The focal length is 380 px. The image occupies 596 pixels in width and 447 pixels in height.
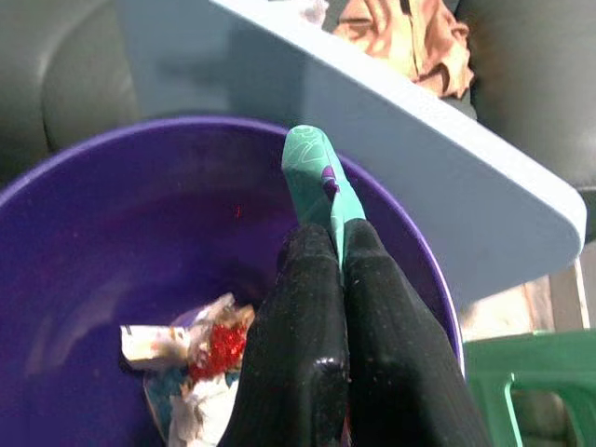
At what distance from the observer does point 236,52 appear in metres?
0.253

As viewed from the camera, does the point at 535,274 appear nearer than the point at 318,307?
No

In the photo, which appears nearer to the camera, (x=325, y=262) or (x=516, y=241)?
(x=325, y=262)

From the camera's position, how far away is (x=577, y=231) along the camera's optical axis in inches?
8.86

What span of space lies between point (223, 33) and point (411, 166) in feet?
0.497

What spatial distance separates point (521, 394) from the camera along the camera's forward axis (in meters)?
0.521

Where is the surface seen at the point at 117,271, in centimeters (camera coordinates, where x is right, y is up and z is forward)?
(-15.5, -4.6, 33.2)

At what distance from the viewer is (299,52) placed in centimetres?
23.1

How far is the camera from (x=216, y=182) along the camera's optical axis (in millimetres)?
298

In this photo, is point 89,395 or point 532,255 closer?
point 532,255

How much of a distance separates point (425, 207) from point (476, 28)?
513 mm

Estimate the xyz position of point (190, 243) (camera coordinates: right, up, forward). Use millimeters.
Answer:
(-99, -23, 362)

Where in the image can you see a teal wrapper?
[316, 182]

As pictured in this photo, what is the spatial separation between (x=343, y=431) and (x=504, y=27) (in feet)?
2.203

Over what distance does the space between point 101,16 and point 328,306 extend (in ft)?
1.926

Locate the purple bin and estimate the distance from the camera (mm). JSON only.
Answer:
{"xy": [113, 242], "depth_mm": 305}

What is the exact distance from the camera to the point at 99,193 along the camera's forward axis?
256 mm

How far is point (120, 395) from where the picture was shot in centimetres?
37.6

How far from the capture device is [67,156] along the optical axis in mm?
222
